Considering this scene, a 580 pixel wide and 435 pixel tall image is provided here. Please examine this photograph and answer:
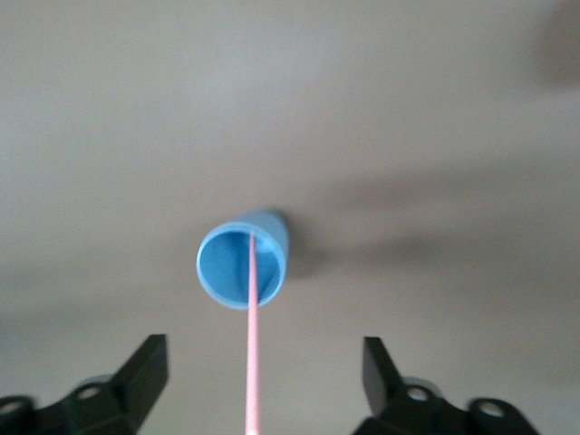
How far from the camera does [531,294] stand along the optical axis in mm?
388

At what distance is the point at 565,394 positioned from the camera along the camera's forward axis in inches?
16.43

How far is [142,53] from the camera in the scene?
1.198ft

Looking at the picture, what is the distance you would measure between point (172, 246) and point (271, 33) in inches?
10.27

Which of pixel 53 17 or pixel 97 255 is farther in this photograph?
pixel 97 255

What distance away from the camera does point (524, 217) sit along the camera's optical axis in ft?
1.203

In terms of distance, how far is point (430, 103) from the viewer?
13.65 inches

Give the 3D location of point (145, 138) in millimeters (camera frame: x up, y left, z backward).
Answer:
(90, 164, -389)

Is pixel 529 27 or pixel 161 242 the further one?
pixel 161 242

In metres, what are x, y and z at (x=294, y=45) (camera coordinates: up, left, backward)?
(0.172, -0.002, -0.347)

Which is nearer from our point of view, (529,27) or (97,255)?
(529,27)

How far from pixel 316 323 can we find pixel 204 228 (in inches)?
6.99

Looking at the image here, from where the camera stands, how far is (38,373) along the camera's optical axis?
0.501 meters

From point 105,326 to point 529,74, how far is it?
0.569m

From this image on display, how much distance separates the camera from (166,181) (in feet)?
1.313

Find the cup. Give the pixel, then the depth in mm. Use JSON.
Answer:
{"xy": [242, 264], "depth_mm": 397}

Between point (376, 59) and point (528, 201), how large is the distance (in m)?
0.215

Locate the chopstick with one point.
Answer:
[251, 344]

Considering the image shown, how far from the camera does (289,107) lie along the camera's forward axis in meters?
0.363
